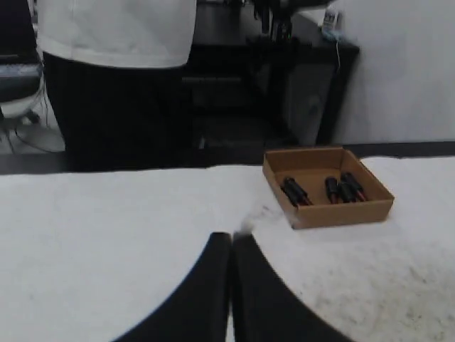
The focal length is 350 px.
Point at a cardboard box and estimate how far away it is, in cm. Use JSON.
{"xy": [310, 165], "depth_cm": 61.2}
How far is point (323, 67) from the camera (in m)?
1.569
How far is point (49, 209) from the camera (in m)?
0.477
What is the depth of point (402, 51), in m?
1.170
